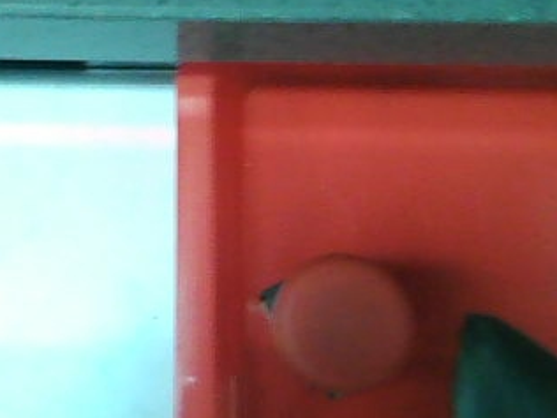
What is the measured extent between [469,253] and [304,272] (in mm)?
97

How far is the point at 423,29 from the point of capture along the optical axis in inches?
9.36

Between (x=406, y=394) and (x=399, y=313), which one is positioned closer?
(x=399, y=313)

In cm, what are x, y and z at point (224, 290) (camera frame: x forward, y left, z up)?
(29.0, 1.8, -2.7)

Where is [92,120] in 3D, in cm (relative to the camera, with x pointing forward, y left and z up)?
(31.9, 6.9, 3.3)

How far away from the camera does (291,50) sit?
0.256 meters

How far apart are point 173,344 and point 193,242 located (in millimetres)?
46

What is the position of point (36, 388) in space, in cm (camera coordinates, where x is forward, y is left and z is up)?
(30.4, 8.6, -6.4)

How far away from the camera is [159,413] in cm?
30.6

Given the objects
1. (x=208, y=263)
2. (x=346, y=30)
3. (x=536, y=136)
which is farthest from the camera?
(x=536, y=136)

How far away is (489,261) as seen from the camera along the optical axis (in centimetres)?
32.3

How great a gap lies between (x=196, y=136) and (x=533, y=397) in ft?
0.668

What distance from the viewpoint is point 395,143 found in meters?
0.324

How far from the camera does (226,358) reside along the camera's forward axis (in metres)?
0.282

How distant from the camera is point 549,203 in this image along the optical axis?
0.327m

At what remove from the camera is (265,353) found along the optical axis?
30.8 centimetres

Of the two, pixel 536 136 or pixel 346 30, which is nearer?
pixel 346 30

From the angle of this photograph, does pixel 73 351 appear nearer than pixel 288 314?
No

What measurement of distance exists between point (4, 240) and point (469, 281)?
0.167 metres

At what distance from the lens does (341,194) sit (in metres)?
0.321

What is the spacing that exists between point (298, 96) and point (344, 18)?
0.294ft

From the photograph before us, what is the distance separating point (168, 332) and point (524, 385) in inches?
8.69

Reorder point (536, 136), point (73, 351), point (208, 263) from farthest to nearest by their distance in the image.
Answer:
point (536, 136)
point (73, 351)
point (208, 263)
